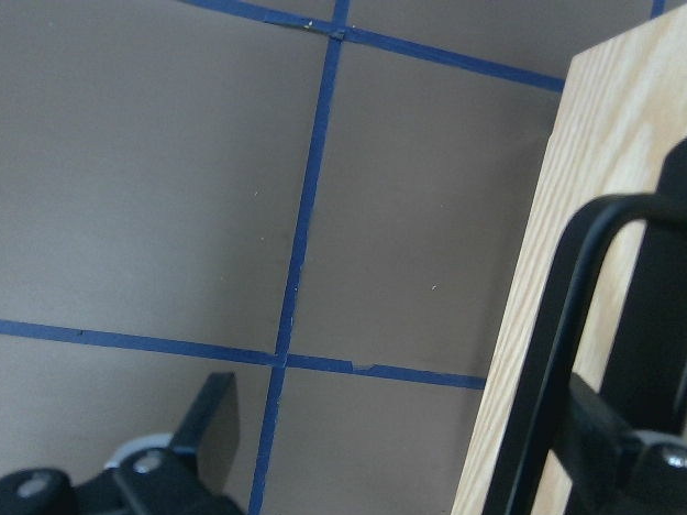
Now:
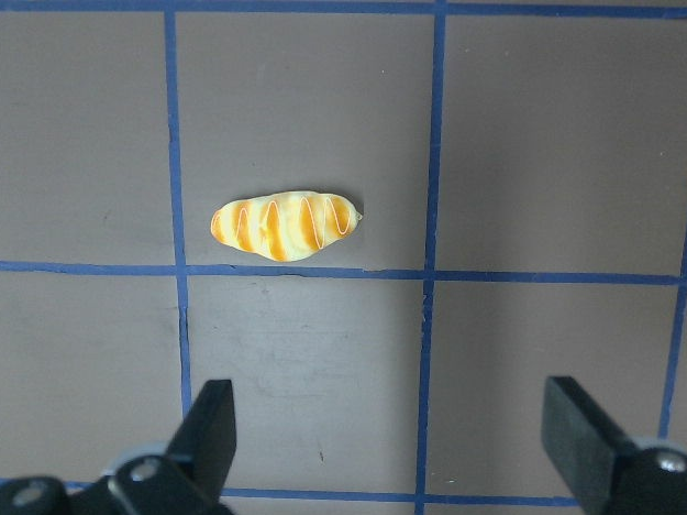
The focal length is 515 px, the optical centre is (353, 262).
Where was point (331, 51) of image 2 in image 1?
out of view
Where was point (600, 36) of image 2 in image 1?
[182, 28]
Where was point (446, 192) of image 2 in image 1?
out of view
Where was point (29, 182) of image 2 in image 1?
out of view
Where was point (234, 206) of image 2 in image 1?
out of view
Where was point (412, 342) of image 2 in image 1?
out of view
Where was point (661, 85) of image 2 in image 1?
[259, 106]
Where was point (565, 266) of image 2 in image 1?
[122, 324]
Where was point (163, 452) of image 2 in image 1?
on the gripper
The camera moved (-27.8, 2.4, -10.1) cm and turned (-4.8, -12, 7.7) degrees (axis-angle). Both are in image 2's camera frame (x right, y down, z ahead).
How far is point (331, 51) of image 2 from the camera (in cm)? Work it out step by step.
In image 1: out of view, so can't triangulate
Depth by eye ≈ 45.6 cm
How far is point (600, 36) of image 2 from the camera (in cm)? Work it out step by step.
In image 1: (182, 28)
Lens distortion: small
Without the rotation = (182, 28) rotated by (4.8, 12, -7.7) degrees = (259, 6)
Disparity in x = 259 − 600 = -341 px
Pixels from centre = 259 − 353 = -94 px
Depth = (focal length × move right − pixels from centre × move ahead) ÷ disparity = (515 × (-27.8) − (-94) × (-10.1)) ÷ (-341) = (-14317 − 949.4) ÷ (-341) = -15266.4 ÷ (-341) = 44.8 cm
